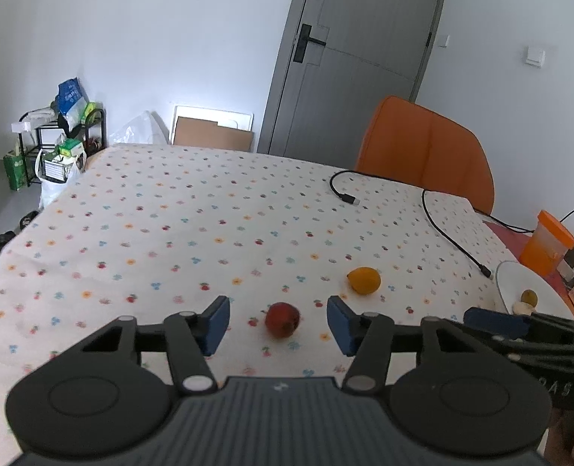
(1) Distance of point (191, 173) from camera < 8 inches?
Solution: No.
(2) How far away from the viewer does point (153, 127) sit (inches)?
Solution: 50.9 inches.
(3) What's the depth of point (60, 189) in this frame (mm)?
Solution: 1107 millimetres.
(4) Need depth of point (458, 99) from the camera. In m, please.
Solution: 1.122 metres.
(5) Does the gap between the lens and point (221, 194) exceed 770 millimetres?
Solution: No.
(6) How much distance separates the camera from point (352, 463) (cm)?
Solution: 3.5 centimetres.
